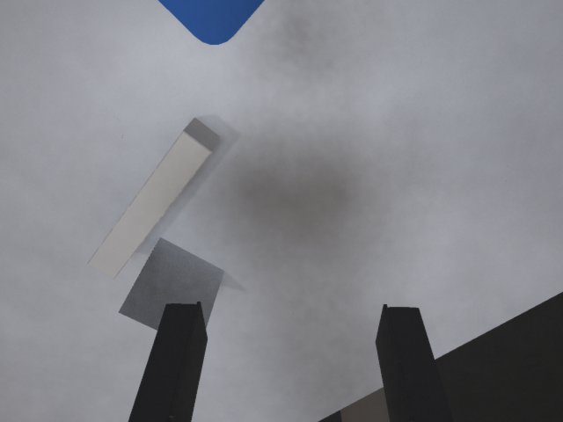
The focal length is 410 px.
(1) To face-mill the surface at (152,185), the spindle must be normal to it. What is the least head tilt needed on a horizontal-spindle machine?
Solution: 90°
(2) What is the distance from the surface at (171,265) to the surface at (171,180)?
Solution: 8 centimeters
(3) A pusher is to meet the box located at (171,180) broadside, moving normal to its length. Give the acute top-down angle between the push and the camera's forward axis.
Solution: 51°
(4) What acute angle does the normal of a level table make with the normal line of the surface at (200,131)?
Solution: 90°
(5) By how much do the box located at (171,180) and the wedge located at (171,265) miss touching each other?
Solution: 1 centimeter
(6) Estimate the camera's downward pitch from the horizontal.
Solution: 65°
